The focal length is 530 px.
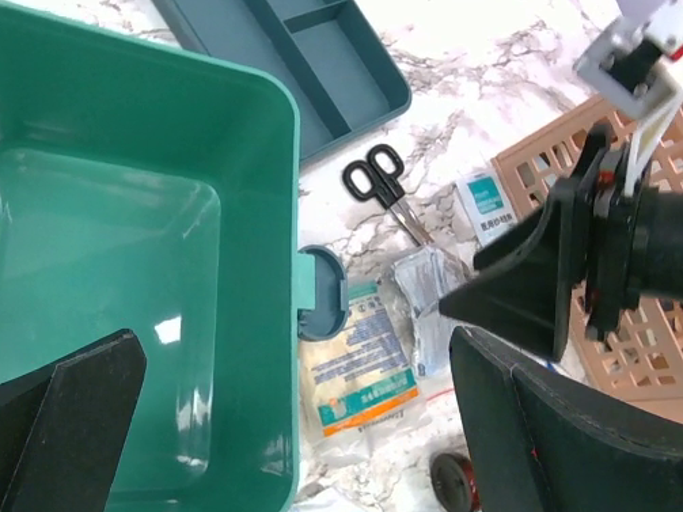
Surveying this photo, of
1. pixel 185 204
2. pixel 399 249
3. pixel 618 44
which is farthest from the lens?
pixel 399 249

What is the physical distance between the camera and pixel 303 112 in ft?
1.405

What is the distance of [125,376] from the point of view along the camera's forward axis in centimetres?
13.3

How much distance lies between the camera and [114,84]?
27.6 cm

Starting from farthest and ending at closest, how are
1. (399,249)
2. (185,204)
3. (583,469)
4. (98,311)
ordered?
(399,249) → (185,204) → (98,311) → (583,469)

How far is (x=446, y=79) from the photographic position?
522 millimetres

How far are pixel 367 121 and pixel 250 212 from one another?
0.187m

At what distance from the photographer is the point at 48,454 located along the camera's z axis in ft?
0.308

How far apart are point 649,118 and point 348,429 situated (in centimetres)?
24.6

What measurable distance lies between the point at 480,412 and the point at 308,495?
256 millimetres

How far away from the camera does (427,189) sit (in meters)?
0.469

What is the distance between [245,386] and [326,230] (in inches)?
6.35

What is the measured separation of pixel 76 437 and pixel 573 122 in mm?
444

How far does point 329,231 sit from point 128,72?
189 millimetres

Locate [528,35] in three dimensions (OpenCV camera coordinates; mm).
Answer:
(209, -246, 607)

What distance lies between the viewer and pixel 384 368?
0.371 meters

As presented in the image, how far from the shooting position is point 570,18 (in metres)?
0.660

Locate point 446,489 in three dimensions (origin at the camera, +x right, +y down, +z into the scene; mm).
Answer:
(75, 167, 377)

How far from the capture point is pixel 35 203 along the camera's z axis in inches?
12.41

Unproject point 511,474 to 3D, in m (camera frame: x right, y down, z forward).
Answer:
(0.034, 0.044, 0.106)

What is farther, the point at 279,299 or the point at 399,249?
the point at 399,249

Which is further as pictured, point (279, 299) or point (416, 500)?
point (416, 500)

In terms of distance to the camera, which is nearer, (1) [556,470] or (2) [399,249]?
(1) [556,470]
